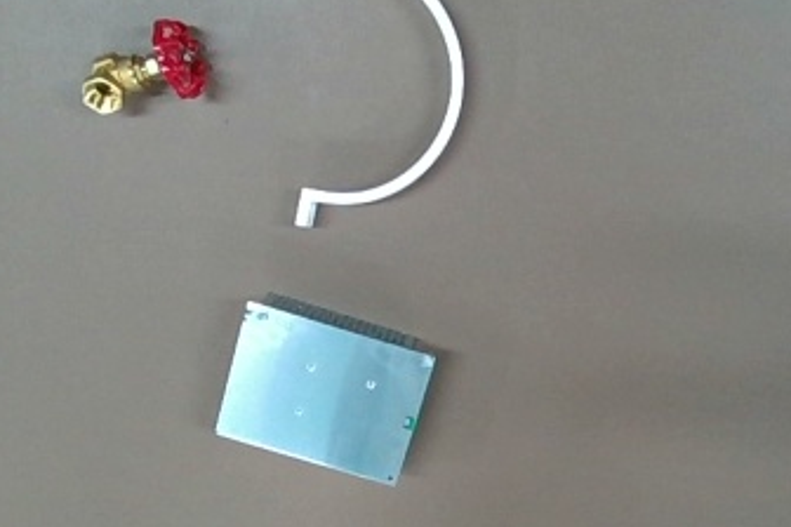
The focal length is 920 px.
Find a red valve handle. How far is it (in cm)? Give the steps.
Pixel: (180, 52)
Edges: (168, 19), (194, 97)
Size in pixels = √((194 − 168)² + (97 − 19)²) = 82 px
Actual size ≈ 4.9 cm
Depth = focal length × actual size ÷ size in pixels = 920 × 4.9 ÷ 82 = 55.0 cm
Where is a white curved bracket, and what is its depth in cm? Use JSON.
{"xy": [311, 198], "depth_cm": 59.9}
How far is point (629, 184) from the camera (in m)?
0.61
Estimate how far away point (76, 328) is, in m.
0.65
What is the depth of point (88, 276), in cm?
64.1
